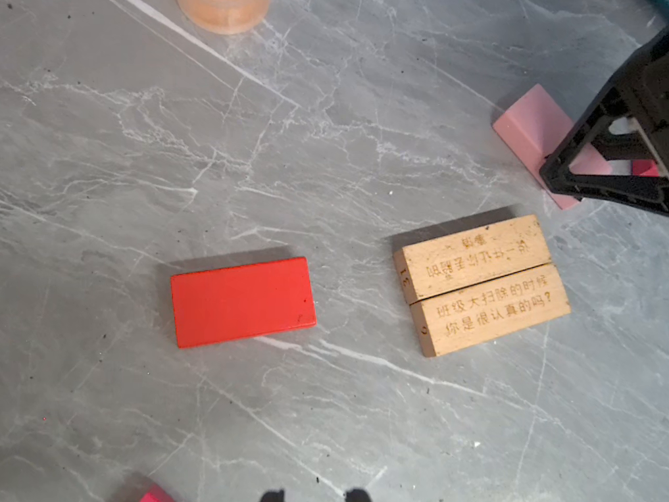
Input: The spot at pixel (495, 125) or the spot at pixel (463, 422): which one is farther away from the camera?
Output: The spot at pixel (495, 125) is deeper.
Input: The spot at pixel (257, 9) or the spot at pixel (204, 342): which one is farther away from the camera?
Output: The spot at pixel (257, 9) is deeper.
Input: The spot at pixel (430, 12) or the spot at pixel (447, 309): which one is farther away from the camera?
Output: The spot at pixel (430, 12) is deeper.
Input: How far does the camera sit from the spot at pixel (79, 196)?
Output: The camera is 0.202 m from the spot at pixel (79, 196).
